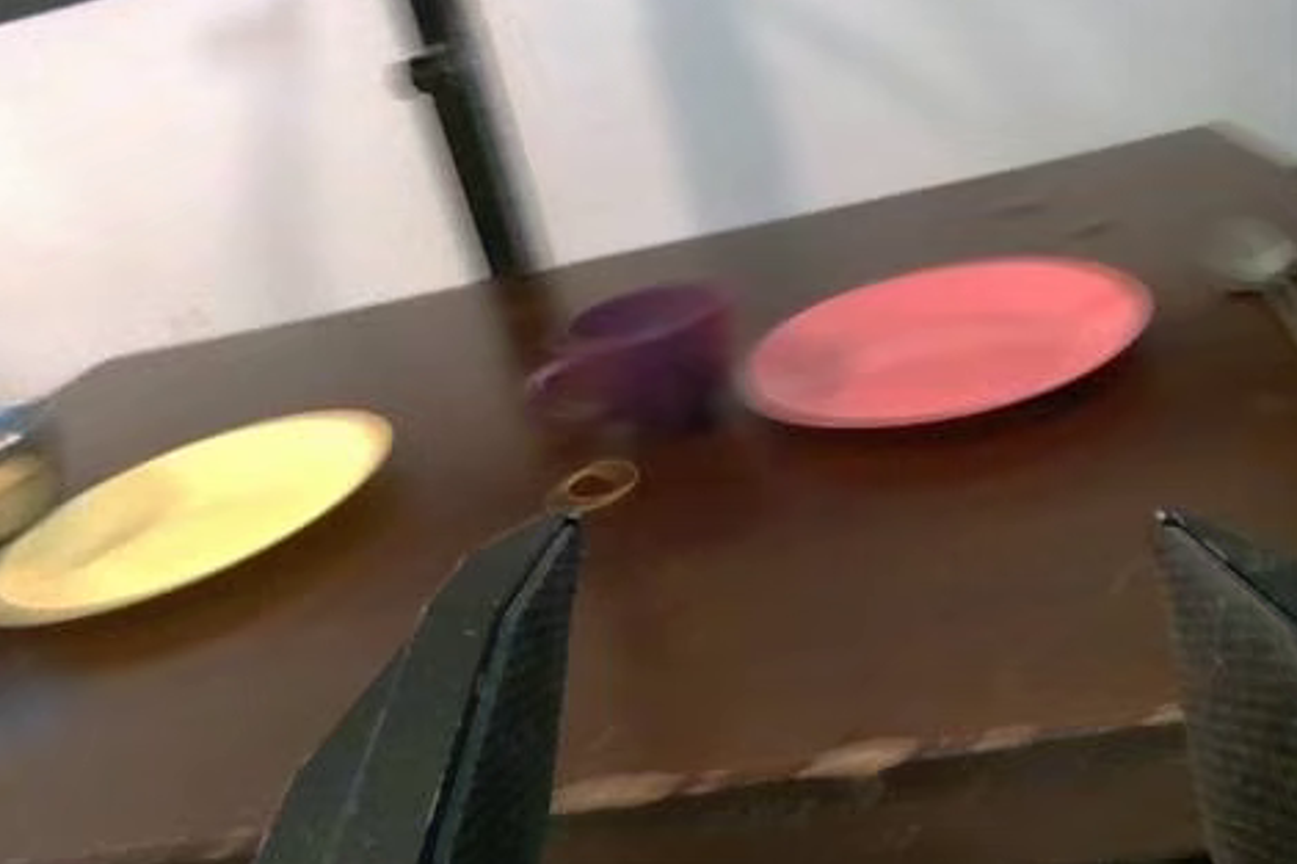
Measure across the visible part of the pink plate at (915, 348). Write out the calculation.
Physical size: about 19.3 cm
Edge pixels: (742, 383), (1148, 302)
Apparent size = sqrt((1148 - 742)^2 + (383 - 302)^2) = 414 px
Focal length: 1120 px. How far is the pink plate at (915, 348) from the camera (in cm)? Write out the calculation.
Distance = focal length * physical size / apparent size = 1120 * 19.3 / 414 = 52.2 cm
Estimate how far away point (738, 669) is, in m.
0.344
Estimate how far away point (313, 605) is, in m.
0.454
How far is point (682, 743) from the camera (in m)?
0.316
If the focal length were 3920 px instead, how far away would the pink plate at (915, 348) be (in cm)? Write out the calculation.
Distance = focal length * physical size / apparent size = 3920 * 19.3 / 414 = 182.7 cm
